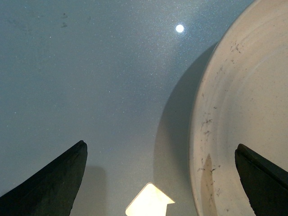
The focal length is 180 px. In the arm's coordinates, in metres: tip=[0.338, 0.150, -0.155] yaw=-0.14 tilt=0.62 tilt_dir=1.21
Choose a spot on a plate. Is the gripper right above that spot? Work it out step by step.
Plate: pixel (243, 113)
Spot straight below the gripper: (149, 143)
Offset right in the picture ≈ 0.065 m
Offset up in the picture ≈ 0.023 m
Picture right, in the arm's axes = (cos(yaw), sin(yaw)) = (cos(-0.14), sin(-0.14)) = (0.990, -0.140)
Picture up, in the arm's axes = (-sin(yaw), cos(yaw)) = (0.140, 0.990)
Move = offset right × picture right + offset up × picture up = 0.065 × (0.990, -0.140) + 0.023 × (0.140, 0.990) = (0.068, 0.014) m
Goal = tip + move = (0.338, 0.150) + (0.068, 0.014) = (0.406, 0.164) m
Distance to move = √(0.068² + 0.014²) = 0.069 m
Lined up (within 0.02 m)? 0.069 ≥ 0.02, so no
